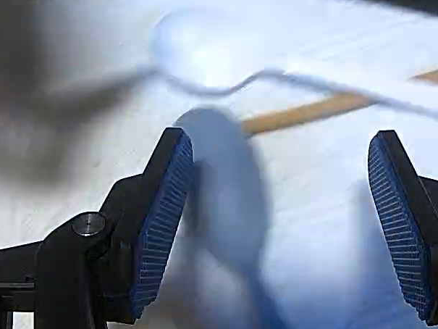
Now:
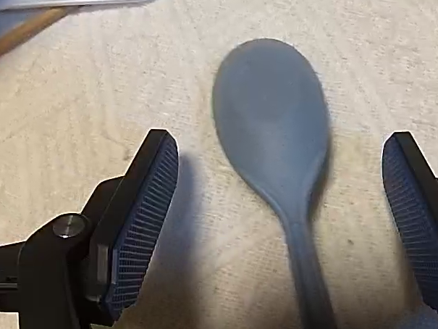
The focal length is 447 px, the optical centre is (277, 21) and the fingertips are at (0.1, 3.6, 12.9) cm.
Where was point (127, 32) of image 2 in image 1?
[433, 145]
